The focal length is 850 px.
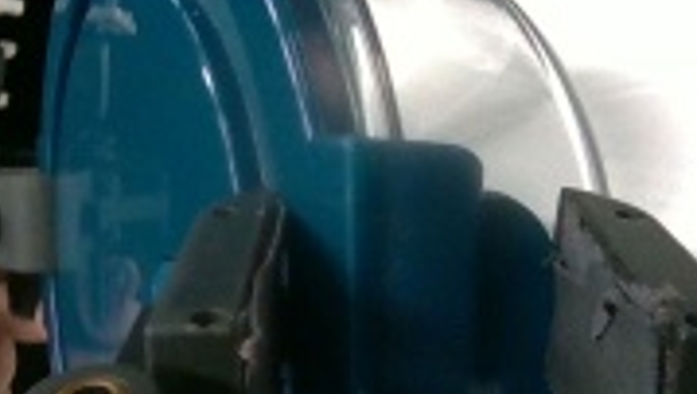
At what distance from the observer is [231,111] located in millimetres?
117

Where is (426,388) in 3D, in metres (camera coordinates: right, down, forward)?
(0.008, 0.020, 0.090)

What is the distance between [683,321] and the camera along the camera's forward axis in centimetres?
7.0

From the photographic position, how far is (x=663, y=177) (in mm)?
425

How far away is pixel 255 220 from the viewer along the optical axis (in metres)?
0.087

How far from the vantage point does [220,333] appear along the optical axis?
66 mm

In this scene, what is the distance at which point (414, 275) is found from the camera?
0.089 meters

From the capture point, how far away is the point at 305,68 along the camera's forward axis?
0.307 ft

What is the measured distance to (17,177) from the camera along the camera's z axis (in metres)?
0.207

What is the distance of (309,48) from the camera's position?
0.095 metres
